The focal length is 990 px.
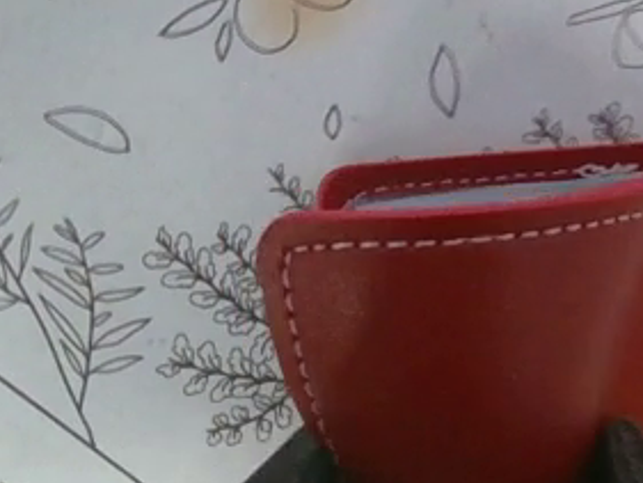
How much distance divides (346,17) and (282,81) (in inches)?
0.51

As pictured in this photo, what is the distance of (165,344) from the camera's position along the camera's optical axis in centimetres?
15.2

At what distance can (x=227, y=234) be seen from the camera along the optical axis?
0.15 metres

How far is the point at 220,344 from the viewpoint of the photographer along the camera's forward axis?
0.501 feet

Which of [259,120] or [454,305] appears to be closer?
[454,305]

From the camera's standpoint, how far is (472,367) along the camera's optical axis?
11.7cm

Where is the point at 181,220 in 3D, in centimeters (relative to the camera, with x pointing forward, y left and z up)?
(14.9, 2.0, 0.3)

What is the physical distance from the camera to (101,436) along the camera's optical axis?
6.08 inches

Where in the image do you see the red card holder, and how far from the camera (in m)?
[499, 326], 0.116 m

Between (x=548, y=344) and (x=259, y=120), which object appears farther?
(x=259, y=120)

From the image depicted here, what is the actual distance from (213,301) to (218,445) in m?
0.02

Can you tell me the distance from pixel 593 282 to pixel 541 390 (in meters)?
0.01

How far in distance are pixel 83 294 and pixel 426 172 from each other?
0.173 feet

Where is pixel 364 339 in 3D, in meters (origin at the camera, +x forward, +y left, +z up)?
(0.118, -0.005, -0.012)

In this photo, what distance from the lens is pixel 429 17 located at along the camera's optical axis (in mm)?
145

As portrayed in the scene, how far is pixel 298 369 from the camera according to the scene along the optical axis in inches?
4.92

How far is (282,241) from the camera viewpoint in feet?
0.39
